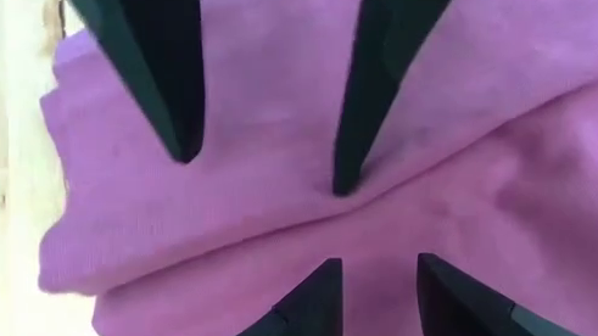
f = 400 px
[request] Along the approach vector, what's the offset from the TCP to the cloth located at <375, 268>, in inches?
[reply] around 0.5 in
